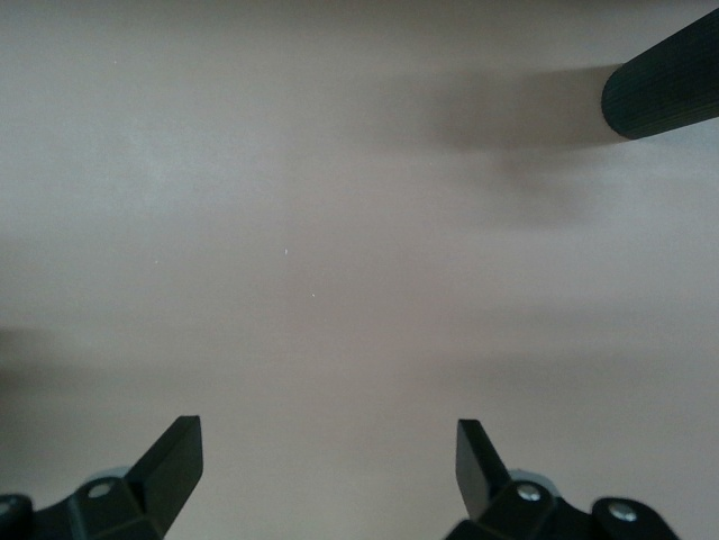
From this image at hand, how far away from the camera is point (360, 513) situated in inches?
24.37

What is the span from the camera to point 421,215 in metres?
0.56

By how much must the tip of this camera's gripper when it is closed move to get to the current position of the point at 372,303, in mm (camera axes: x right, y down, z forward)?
(24, -18, 414)

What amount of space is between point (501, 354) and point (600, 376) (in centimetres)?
14.1

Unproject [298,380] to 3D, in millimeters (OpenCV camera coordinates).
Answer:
(-87, 148, 593)

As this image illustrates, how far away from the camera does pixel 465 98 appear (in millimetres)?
543

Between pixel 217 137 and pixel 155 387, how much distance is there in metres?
0.35

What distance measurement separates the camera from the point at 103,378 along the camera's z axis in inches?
23.35

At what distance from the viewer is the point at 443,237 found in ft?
1.86

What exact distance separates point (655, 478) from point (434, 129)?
1.890 feet

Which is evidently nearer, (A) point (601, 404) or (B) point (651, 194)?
(B) point (651, 194)

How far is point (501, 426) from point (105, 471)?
563mm

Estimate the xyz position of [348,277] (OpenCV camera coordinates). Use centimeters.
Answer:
(-1.8, 0.7, 57.4)

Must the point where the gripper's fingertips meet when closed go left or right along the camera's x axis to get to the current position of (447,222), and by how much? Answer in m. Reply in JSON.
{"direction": "right", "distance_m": 0.121}

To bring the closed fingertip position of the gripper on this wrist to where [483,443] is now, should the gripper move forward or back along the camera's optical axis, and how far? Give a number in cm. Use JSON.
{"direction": "back", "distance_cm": 3.6}

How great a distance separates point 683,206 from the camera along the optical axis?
561 millimetres

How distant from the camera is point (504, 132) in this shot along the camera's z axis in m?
0.55

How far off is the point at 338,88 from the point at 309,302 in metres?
0.28

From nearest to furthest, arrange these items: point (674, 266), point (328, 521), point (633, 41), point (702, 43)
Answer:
point (702, 43) → point (633, 41) → point (674, 266) → point (328, 521)

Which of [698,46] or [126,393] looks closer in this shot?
[698,46]

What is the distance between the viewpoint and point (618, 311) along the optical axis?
0.58 m

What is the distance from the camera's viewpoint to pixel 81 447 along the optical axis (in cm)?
60.7

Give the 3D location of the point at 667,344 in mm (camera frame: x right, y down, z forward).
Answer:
(415, 99, 585)

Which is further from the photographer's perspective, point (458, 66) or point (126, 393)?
point (126, 393)

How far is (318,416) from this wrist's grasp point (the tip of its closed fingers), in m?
0.46

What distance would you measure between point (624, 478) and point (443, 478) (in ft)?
0.84

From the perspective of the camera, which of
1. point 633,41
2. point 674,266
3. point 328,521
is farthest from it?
point 328,521
